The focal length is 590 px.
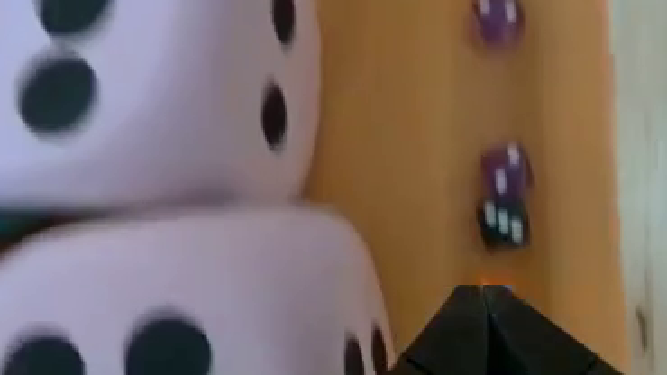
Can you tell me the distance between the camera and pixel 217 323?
0.362 ft

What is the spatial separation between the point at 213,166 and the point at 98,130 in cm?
2.2

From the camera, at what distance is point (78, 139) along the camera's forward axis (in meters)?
0.123

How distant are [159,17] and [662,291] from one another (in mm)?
151

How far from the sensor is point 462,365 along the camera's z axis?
0.229 ft

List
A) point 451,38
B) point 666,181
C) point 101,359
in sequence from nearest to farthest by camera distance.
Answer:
point 101,359
point 666,181
point 451,38

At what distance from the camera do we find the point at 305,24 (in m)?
0.169

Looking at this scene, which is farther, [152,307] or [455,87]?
[455,87]

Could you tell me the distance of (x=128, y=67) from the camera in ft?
0.402

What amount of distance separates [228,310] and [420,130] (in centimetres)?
9.7

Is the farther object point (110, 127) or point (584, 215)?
point (584, 215)

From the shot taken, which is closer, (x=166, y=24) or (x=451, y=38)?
(x=166, y=24)

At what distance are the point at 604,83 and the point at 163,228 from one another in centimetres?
13.5

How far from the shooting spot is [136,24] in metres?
0.124

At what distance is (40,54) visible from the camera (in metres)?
0.128

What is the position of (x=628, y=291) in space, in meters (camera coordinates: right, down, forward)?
(0.088, 0.031, 0.163)

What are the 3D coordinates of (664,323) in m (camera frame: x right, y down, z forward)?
(0.098, 0.040, 0.159)

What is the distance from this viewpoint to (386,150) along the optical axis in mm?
188

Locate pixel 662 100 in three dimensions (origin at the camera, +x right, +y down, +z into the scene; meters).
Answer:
(0.101, -0.027, 0.168)

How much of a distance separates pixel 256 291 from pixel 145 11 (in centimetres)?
6.0

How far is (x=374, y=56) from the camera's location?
0.632 feet

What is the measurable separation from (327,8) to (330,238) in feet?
0.322

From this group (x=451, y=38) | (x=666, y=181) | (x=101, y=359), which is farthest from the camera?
(x=451, y=38)
